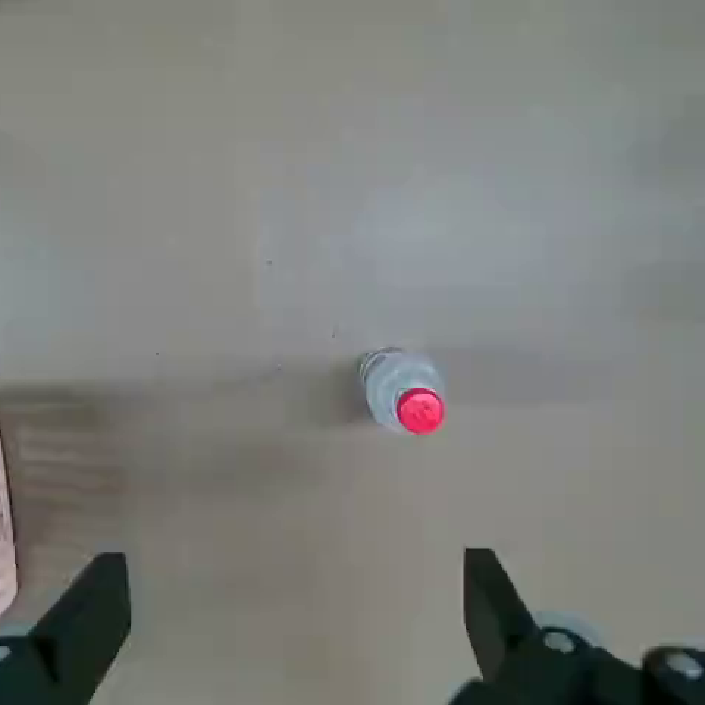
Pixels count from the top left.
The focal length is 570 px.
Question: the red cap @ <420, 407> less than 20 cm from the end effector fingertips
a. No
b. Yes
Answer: a.

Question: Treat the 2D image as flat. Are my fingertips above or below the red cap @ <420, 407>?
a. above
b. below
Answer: b.

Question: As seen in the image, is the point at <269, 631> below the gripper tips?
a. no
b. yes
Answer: b.

